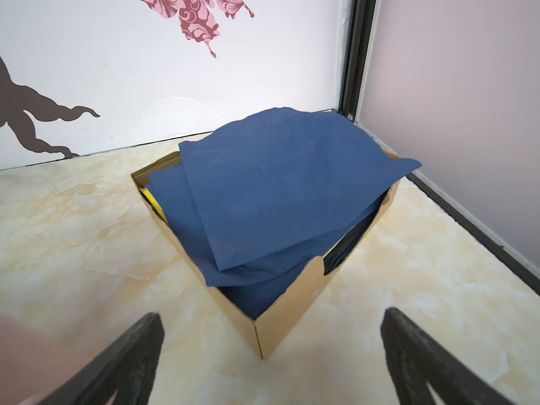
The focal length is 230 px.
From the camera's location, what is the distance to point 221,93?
44.3cm

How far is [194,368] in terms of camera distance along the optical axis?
0.168 m

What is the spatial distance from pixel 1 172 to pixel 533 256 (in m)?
0.744

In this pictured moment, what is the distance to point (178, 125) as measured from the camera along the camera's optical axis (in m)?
0.453

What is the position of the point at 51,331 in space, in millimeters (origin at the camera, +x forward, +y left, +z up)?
(193, 180, -100)

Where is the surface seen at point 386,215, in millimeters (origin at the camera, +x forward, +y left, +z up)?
(250, -129, -13)

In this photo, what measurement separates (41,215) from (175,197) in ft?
0.724

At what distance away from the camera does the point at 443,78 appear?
0.953 ft

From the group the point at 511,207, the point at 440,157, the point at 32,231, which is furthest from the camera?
the point at 440,157

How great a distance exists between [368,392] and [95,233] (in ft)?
0.986

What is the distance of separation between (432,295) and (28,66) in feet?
1.984

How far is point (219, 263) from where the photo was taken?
162 millimetres

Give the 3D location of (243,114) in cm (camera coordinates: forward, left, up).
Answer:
(47.5, 5.6, 17.5)

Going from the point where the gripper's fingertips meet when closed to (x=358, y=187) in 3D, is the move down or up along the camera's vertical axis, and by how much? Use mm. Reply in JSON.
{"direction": "up", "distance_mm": 60}

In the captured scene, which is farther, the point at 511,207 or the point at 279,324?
the point at 511,207

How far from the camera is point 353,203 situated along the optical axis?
7.90 inches

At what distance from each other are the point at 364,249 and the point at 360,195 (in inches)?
2.10

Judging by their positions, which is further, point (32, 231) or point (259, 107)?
point (259, 107)

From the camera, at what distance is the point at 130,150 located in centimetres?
39.8

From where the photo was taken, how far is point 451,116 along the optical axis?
29.1cm

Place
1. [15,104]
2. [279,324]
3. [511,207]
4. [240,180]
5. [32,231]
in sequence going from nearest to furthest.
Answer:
1. [279,324]
2. [240,180]
3. [511,207]
4. [32,231]
5. [15,104]

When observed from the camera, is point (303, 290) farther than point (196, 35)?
No

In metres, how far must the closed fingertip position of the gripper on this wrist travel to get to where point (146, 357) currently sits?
0.047

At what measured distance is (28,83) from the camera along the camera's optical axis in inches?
14.30

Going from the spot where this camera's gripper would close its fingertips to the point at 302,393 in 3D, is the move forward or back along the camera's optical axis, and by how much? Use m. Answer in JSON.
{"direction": "forward", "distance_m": 0.057}

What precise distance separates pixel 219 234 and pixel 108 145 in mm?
396

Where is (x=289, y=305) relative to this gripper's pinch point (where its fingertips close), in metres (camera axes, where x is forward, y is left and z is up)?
(0.055, -0.013, -0.016)
